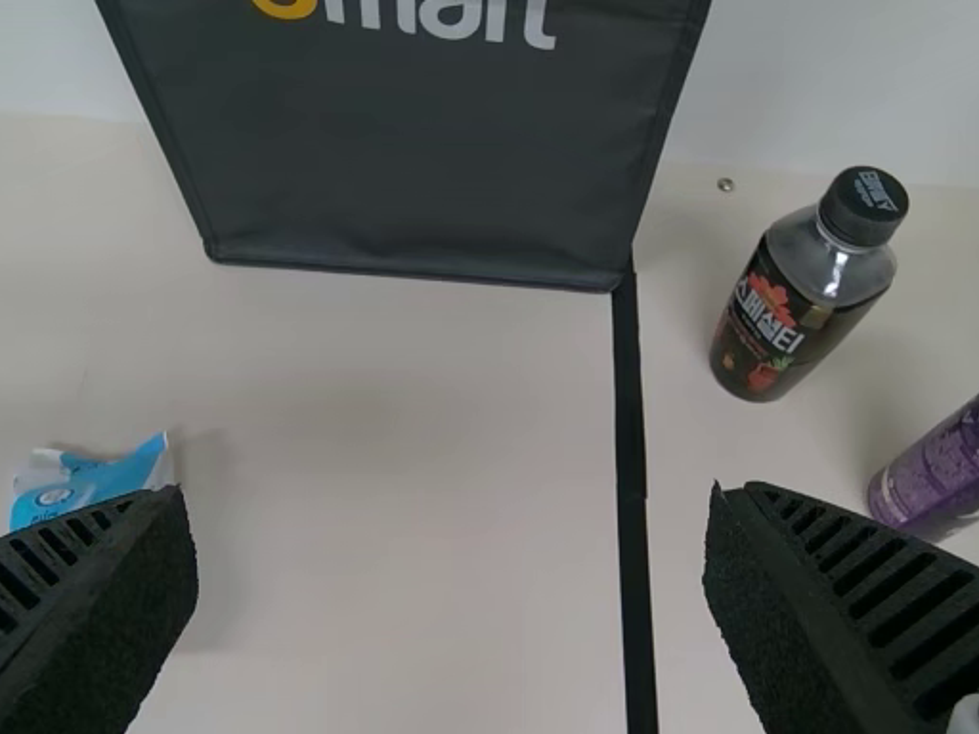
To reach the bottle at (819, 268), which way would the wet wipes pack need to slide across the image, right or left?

Right.

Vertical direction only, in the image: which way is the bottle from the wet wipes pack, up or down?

Up.

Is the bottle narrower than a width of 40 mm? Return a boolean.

False

